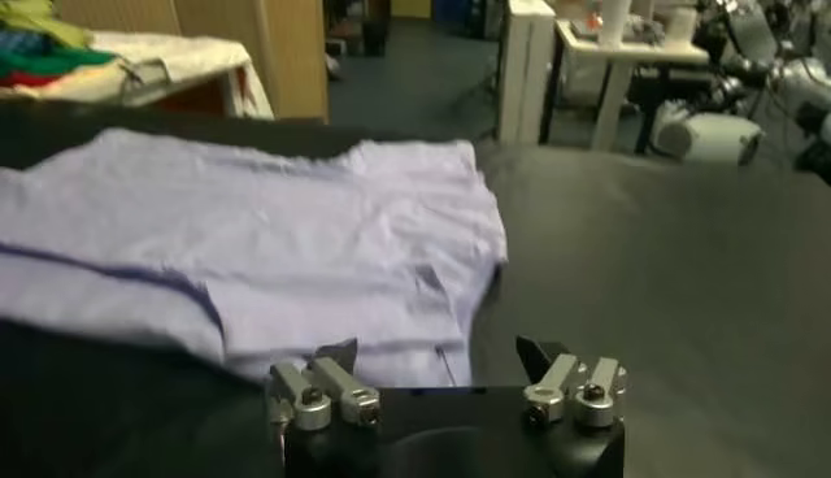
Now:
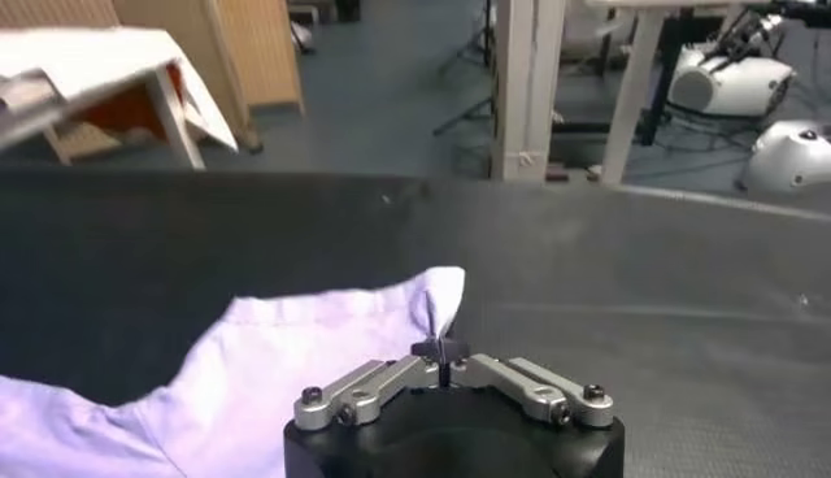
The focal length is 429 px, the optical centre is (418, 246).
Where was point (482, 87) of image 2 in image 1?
[488, 121]
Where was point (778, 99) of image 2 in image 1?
[749, 154]
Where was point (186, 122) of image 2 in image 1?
[244, 115]
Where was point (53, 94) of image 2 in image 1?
[165, 77]
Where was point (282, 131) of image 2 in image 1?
hidden
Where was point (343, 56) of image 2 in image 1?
[366, 86]
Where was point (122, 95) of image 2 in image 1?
[197, 89]
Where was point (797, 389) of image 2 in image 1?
[605, 218]
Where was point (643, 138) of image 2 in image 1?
hidden
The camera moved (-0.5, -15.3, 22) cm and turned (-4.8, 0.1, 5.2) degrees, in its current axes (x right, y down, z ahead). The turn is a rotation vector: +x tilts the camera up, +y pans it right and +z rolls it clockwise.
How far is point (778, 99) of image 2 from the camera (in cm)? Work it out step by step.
Same point in image 1: (749, 154)
Lens distortion: small
Corrected for the turn = (749, 154) rotated by (4.8, -0.1, -5.2) degrees = (744, 85)
Parallax in x = 744 - 778 = -34 px
Pixels from centre = 744 - 418 = 326 px
Depth = (focal length * move right - pixels from centre * move ahead) / parallax = (429 * (-0.5) - 326 * 22) / (-34) = (-214.5 - 7172) / (-34) = -7386.5 / (-34) = 217.2 cm
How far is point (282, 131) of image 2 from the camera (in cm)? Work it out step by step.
Same point in image 1: hidden, so can't triangulate
Depth by eye ~ 241.8 cm
